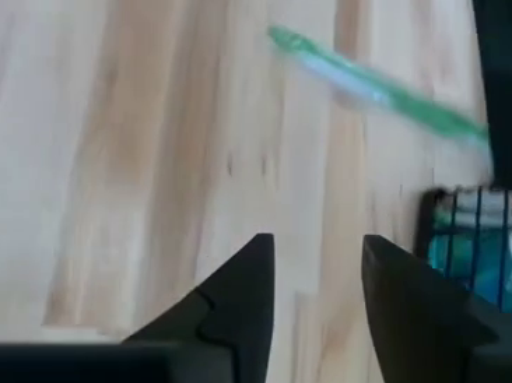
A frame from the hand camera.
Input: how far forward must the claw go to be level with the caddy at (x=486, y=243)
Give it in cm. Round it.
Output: 21 centimeters
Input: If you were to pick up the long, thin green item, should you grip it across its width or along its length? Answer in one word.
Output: Width
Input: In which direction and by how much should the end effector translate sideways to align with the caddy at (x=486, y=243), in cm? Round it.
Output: 15 centimeters right
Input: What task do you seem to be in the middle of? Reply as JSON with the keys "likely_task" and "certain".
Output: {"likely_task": "putting the slender loose item into the black wire basket", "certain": false}
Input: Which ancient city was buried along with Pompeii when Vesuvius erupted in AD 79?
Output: Herculaneum
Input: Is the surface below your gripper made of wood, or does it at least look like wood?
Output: Yes, it looks like wood.
